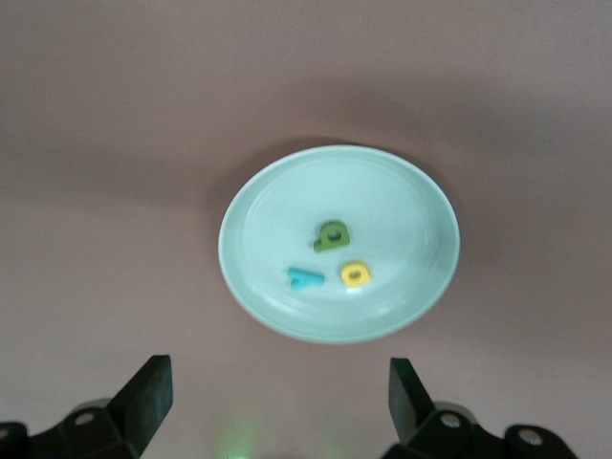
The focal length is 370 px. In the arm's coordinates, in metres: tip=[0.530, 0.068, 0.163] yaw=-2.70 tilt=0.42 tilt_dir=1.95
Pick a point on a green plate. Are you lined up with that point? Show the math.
Green plate: pixel (277, 201)
Going straight down, the gripper lands at: (298, 204)
Offset right in the image ≈ -0.016 m
Offset up in the image ≈ 0.003 m
Image right, in the arm's axes = (cos(yaw), sin(yaw)) = (cos(-2.70), sin(-2.70)) = (-0.904, -0.427)
Image up, in the arm's axes = (-sin(yaw), cos(yaw)) = (0.427, -0.904)
Move = offset right × image right + offset up × image up = -0.016 × (-0.904, -0.427) + 0.003 × (0.427, -0.904) = (0.016, 0.004) m
Goal = tip + move = (0.530, 0.068) + (0.016, 0.004) = (0.546, 0.072) m
Length of the move = √(0.016² + 0.004²) = 0.016 m
Lined up (within 0.02 m)? 0.016 < 0.02, so yes
